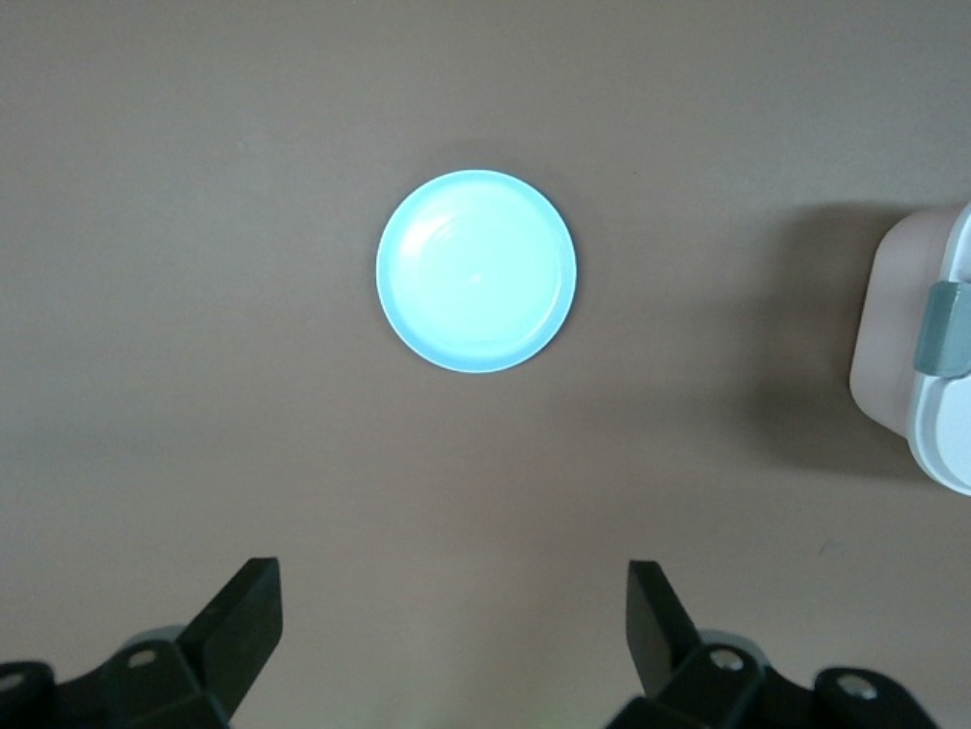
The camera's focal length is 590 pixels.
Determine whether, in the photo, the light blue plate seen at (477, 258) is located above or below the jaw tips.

above

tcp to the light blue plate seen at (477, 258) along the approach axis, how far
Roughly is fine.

0.40 m

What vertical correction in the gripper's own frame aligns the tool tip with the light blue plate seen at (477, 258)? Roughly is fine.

up by 0.13 m

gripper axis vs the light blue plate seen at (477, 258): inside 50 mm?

no

